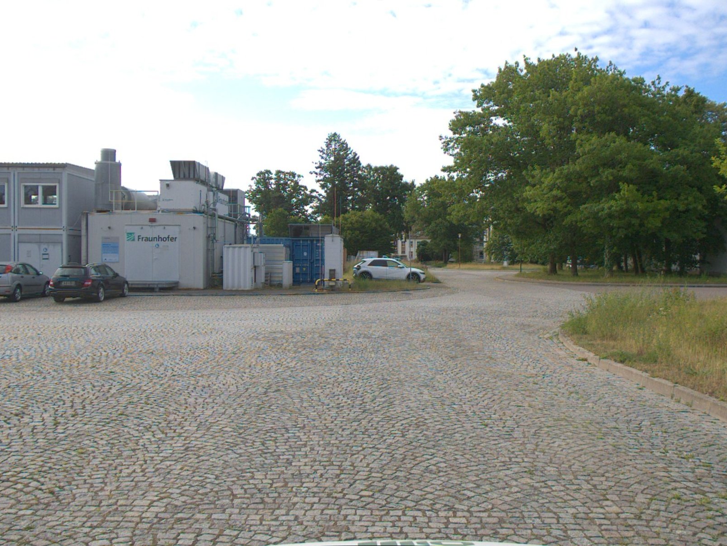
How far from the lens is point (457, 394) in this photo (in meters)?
8.71

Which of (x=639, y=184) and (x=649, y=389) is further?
(x=639, y=184)

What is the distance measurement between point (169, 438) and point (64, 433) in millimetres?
953

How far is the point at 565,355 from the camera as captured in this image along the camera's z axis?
1339 centimetres

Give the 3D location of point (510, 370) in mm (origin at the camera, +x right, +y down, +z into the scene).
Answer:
(2258, 1420, 11249)

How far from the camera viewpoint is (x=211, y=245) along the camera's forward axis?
36.3m

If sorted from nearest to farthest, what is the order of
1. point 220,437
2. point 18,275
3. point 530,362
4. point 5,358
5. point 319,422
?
1. point 220,437
2. point 319,422
3. point 5,358
4. point 530,362
5. point 18,275

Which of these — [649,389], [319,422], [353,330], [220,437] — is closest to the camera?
[220,437]

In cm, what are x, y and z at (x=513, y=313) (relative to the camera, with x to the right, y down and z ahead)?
(482, 123, 2359)

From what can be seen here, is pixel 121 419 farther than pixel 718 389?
No

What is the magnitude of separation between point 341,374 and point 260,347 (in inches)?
128

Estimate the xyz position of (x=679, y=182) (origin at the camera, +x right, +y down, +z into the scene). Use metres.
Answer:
(20.28, -5.54, 46.73)

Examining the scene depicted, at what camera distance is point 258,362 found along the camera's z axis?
11.3m

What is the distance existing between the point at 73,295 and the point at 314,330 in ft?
48.8

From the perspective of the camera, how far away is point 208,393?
866cm

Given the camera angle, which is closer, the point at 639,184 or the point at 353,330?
the point at 353,330

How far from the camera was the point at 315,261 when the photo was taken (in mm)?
41352

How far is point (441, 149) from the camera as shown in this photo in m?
64.1

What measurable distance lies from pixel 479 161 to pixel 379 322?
40.7 m

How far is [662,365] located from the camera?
10902mm

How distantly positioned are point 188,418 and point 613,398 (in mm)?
4959

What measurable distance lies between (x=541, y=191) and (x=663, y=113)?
9.36 metres

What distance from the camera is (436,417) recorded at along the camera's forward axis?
7.37 meters
